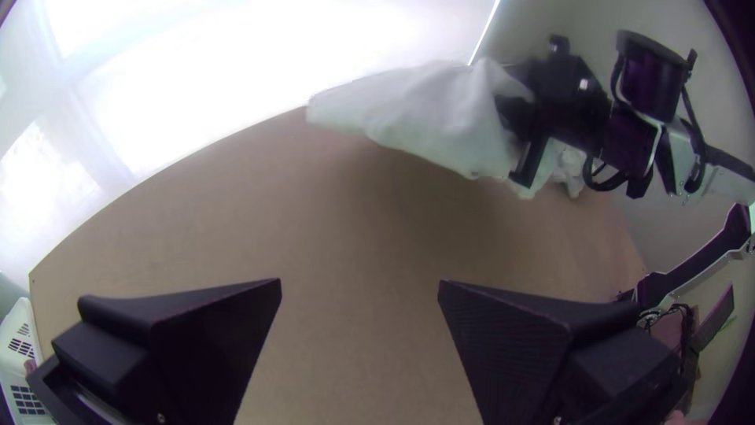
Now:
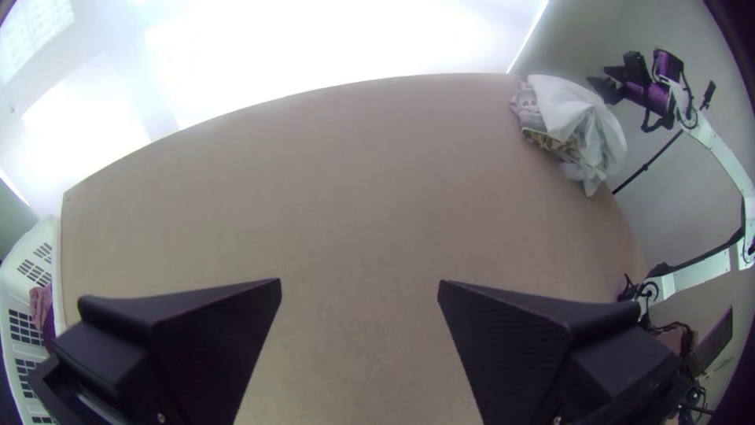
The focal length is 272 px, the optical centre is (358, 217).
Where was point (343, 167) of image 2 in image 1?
[281, 225]
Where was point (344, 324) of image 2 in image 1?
[305, 405]
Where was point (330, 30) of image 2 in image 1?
[265, 47]
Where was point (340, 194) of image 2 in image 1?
[281, 261]
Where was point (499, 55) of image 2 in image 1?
[460, 43]
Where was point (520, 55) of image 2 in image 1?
[483, 40]
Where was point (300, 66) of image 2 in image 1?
[238, 92]
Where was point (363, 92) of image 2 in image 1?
[302, 120]
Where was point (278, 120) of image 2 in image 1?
[208, 175]
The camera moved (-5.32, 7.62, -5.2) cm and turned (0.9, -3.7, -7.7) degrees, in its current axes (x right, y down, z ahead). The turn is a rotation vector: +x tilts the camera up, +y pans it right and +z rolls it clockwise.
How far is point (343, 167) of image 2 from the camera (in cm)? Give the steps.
Same point in image 1: (281, 225)
Lens distortion: small
With the camera's turn undone = (281, 225) rotated by (-0.9, 3.7, 7.7) degrees = (299, 220)
Shift in y = 220 - 167 = 53 px
Pixels from centre = 220 - 217 = 3 px
Depth = (focal length * move down - pixels from centre * move ahead) / shift = (272 * 7.62 - 3 * (-5.2)) / 53 = (2072.64 - (-15.6)) / 53 = 2088.24 / 53 = 39.4 cm
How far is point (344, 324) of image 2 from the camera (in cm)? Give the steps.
Same point in image 1: (305, 405)
Lens distortion: too large to triangulate
Depth ≈ 29.1 cm
